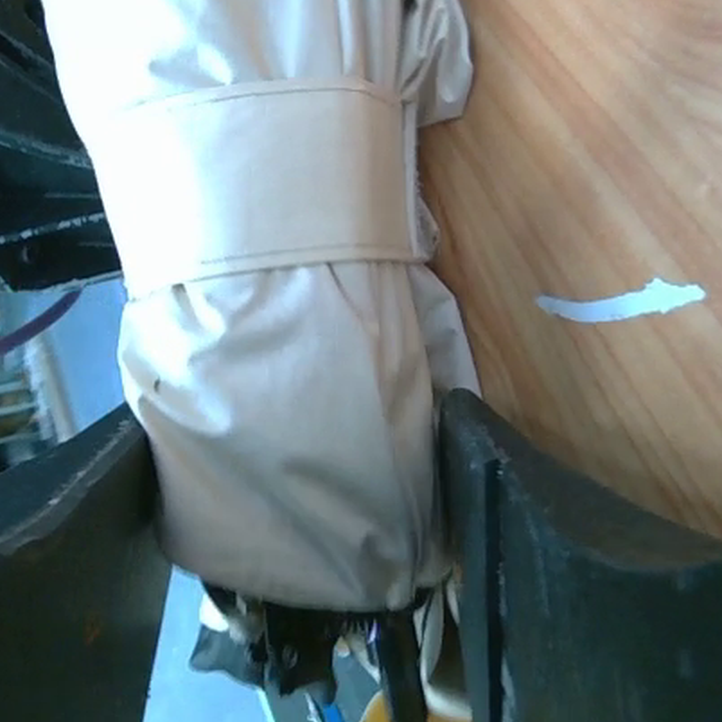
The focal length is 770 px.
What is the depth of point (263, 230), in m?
0.121
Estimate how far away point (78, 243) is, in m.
0.209
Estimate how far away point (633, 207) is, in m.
0.117
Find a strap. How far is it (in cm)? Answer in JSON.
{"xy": [254, 173], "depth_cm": 12.1}
